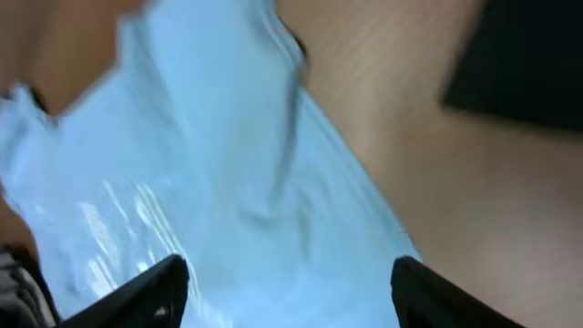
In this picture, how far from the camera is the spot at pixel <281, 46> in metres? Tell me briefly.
The spot at pixel <281, 46> appears at a camera distance of 0.273 m.
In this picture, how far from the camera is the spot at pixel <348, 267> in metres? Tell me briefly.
The spot at pixel <348, 267> appears at a camera distance of 0.296 m.
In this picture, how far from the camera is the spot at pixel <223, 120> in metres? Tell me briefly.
The spot at pixel <223, 120> appears at a camera distance of 0.319 m.
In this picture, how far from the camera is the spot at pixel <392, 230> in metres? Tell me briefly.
The spot at pixel <392, 230> appears at a camera distance of 0.269 m.
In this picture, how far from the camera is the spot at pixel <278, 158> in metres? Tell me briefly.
The spot at pixel <278, 158> appears at a camera distance of 0.301 m.
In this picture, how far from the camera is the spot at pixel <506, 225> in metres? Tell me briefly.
The spot at pixel <506, 225> appears at a camera distance of 0.230 m.
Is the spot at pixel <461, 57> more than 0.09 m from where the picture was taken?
Yep.
